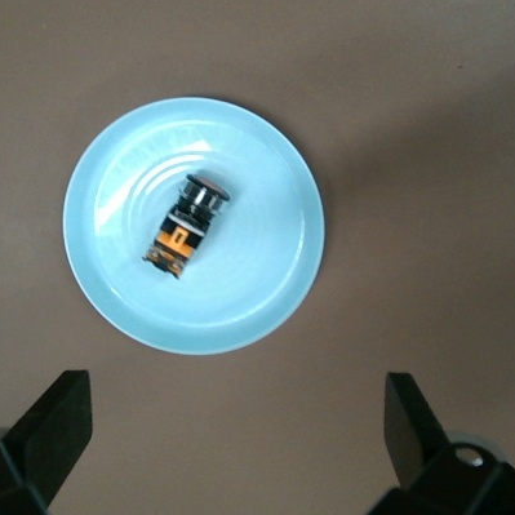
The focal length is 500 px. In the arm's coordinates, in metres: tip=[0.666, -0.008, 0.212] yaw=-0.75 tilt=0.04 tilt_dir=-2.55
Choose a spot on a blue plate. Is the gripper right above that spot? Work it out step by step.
Blue plate: pixel (253, 270)
Spot straight below the gripper: (259, 258)
Error right in the image ≈ -0.004 m
Error up in the image ≈ -0.009 m
Image right, in the arm's axes = (cos(yaw), sin(yaw)) = (cos(-0.75), sin(-0.75)) = (0.732, -0.682)
Image up, in the arm's axes = (-sin(yaw), cos(yaw)) = (0.682, 0.732)
Move = error right × image right + error up × image up = -0.004 × (0.732, -0.682) + (-0.009) × (0.682, 0.732) = (-0.009, -0.004) m
Goal = tip + move = (0.666, -0.008) + (-0.009, -0.004) = (0.657, -0.012) m
Distance to move = √((-0.009)² + (-0.004)²) = 0.010 m
Lined up (within 0.02 m)? 0.010 < 0.02, so yes
